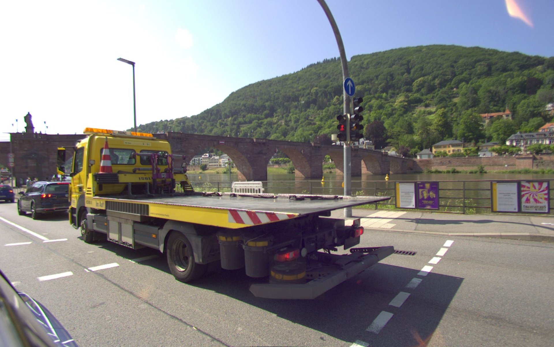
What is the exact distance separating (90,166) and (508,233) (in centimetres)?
941

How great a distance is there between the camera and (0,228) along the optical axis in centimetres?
954

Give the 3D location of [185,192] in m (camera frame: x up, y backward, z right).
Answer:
(-0.51, -7.60, -2.29)

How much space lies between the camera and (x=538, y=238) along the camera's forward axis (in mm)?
5961

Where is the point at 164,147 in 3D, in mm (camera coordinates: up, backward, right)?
(647, -7691, -2890)

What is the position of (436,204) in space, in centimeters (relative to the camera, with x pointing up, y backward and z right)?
(-102, -946, 538)

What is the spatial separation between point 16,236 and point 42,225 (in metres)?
2.11

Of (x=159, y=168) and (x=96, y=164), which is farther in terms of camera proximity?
(x=159, y=168)

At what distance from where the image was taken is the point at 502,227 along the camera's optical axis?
668cm

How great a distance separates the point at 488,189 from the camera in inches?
349

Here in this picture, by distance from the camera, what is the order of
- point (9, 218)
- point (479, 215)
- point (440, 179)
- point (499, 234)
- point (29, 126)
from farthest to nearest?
point (29, 126), point (9, 218), point (440, 179), point (479, 215), point (499, 234)

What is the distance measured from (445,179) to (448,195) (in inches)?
19.9

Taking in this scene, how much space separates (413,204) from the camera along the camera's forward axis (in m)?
9.84

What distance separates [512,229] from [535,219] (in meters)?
1.75

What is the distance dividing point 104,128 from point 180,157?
2.12 meters

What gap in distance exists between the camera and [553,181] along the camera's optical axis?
26.2 feet

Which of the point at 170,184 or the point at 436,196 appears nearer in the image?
the point at 170,184

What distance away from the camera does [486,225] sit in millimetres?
7059

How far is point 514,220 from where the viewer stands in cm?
742

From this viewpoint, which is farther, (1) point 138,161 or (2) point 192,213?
(2) point 192,213

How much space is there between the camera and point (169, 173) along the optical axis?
7.28 meters

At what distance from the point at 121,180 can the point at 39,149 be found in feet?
208

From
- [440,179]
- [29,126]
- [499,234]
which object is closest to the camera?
[499,234]
